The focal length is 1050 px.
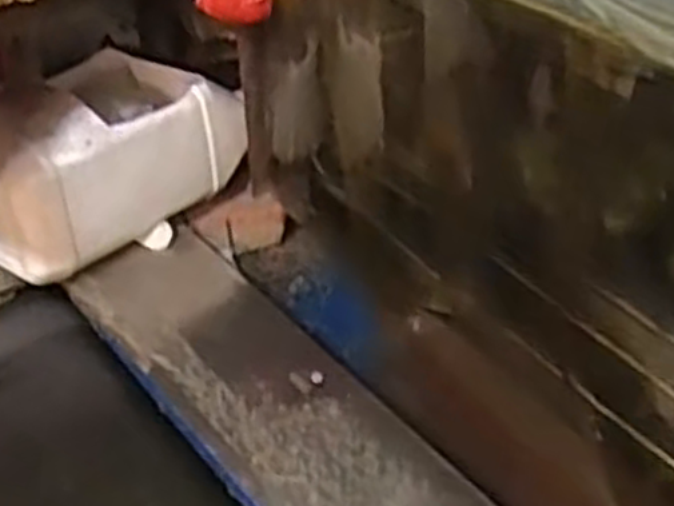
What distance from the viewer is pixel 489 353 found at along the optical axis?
0.924 meters

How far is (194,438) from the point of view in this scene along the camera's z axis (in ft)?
2.559

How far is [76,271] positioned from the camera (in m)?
0.929

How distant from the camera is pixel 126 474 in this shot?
761mm

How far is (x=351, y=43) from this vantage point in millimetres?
836

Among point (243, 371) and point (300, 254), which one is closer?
point (243, 371)

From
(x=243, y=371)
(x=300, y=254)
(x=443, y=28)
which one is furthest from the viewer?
(x=300, y=254)

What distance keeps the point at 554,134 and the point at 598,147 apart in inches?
1.74

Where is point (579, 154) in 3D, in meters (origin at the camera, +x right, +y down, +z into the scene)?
(0.238, -0.097, 1.041)

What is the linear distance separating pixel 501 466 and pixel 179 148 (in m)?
0.404

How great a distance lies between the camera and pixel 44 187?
2.863 feet

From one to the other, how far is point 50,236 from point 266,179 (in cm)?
23.3

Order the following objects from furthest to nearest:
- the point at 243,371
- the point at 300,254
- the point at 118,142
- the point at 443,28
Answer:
the point at 300,254, the point at 118,142, the point at 243,371, the point at 443,28

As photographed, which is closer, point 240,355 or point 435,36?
point 435,36

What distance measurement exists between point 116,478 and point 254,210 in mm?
362

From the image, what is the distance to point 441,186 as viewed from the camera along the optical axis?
859 millimetres

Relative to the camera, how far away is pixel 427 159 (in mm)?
850

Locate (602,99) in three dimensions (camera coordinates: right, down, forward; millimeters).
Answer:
(255, -148, 1021)

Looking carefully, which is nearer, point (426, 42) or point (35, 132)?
point (426, 42)

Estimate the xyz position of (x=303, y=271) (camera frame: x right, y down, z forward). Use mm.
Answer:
(-33, 18, 1026)

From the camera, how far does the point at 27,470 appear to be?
77.2 cm

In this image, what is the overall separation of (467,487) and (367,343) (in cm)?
23.7

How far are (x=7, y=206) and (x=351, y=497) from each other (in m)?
0.388
